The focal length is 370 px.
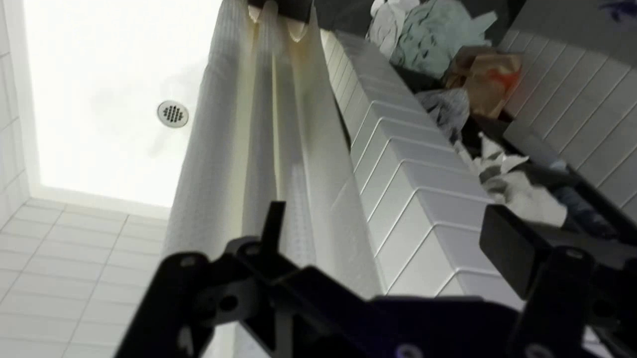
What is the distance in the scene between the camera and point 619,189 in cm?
102.6

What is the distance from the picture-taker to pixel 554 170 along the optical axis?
3.534 ft

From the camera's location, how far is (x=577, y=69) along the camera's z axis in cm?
124.6

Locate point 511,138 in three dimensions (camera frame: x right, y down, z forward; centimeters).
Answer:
(62.6, -13.4, 119.0)

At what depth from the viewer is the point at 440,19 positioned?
162.6 centimetres

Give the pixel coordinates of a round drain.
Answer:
[172,114]

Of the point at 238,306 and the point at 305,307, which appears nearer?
the point at 305,307

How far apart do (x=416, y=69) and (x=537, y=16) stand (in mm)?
515

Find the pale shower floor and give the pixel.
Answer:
(99, 143)

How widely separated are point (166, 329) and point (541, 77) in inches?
63.92

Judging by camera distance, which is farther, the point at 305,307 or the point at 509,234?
the point at 509,234

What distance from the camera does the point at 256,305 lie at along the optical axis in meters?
0.116

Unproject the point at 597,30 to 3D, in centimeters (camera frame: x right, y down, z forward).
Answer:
(92.5, -49.7, 121.4)

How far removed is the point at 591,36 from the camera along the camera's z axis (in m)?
1.229

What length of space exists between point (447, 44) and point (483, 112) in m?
0.390

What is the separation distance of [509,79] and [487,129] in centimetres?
37.4

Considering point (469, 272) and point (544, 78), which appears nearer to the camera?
point (469, 272)

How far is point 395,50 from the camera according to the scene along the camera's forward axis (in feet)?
5.568

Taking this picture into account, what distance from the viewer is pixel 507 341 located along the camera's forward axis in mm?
80
